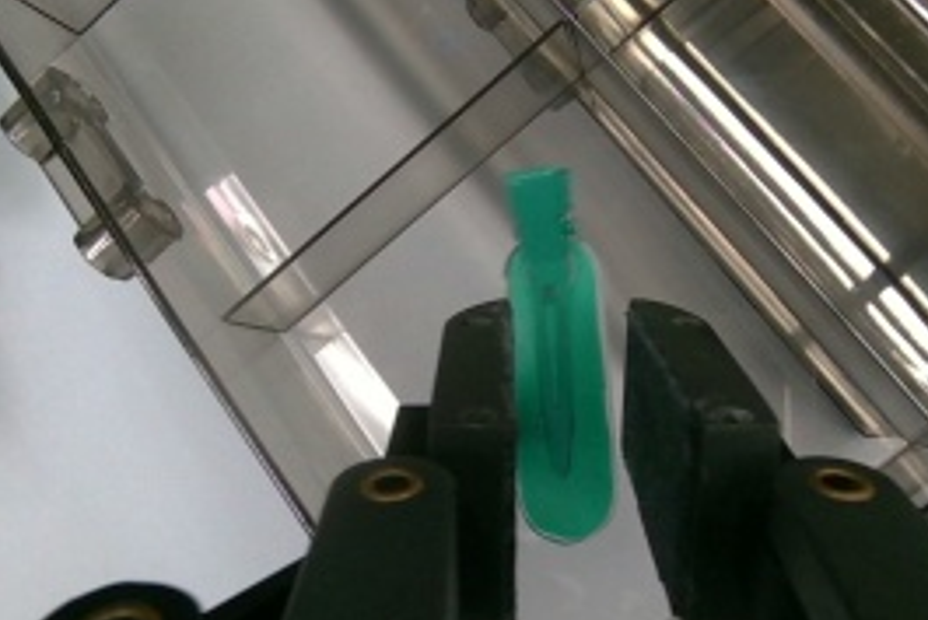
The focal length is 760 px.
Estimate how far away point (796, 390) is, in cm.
17.2
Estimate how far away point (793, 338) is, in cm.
17.3
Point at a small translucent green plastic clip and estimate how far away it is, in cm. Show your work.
Position in the image: (565, 450)
Edge pixels: (549, 169), (569, 539)
Size in the image = √((569 - 549)² + (539 - 169)²) = 371 px
Physical size ≈ 4.6 cm
Distance from the camera = focal length · physical size / size in the image = 760 · 4.6 / 371 = 9.4 cm
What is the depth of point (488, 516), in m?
0.076
